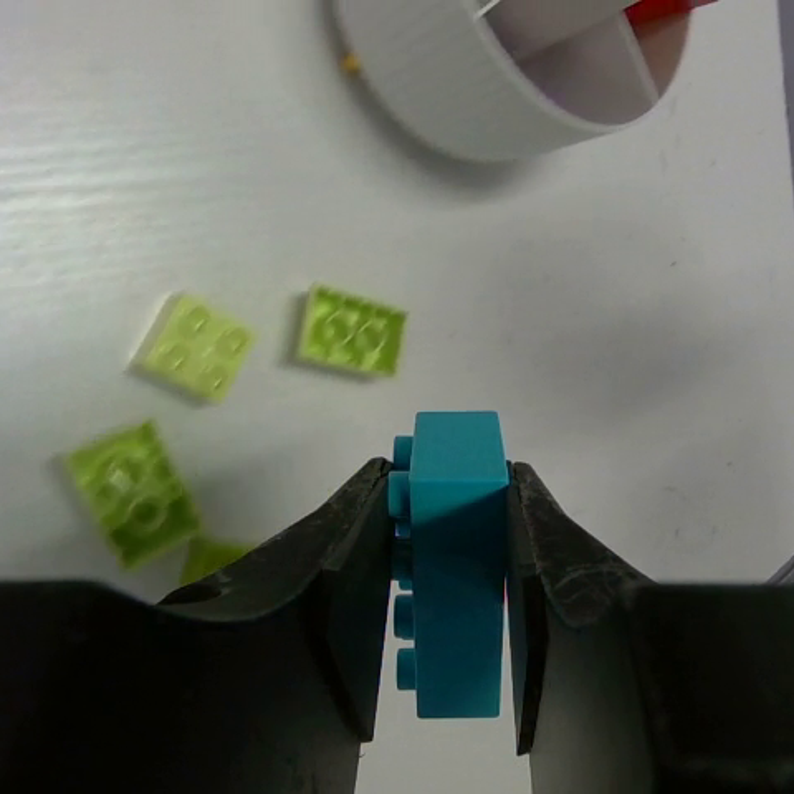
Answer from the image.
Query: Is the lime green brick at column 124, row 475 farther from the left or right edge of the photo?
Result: right
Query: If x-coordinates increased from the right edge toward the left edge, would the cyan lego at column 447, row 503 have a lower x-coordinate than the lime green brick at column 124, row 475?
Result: yes
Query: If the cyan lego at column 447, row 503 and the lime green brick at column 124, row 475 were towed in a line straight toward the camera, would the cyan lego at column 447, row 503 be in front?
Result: yes
